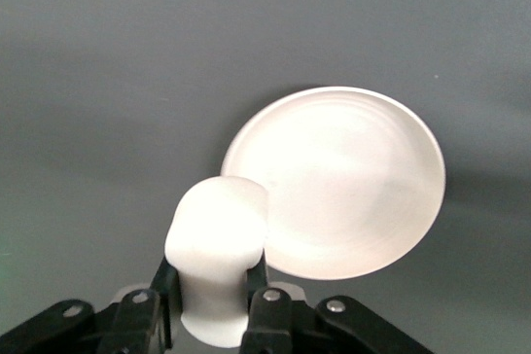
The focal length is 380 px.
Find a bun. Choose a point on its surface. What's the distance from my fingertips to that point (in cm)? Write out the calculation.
Where the fingertips would meet: pixel (216, 284), depth ≈ 16.4 cm
Bun: pixel (215, 245), depth ≈ 13.7 cm
Forward = object depth - fingertip depth = 13.7 - 16.4 = -2.7 cm
Right of the fingertips ≈ 0.1 cm
Down from the fingertips ≈ -2.5 cm
Total distance = sqrt(forward^2 + right^2 + down^2) = sqrt((-2.7)^2 + 0.1^2 + (-2.5)^2) = 3.7 cm
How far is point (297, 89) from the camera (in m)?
0.334
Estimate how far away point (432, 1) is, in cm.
29.7
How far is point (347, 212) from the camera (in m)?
0.369
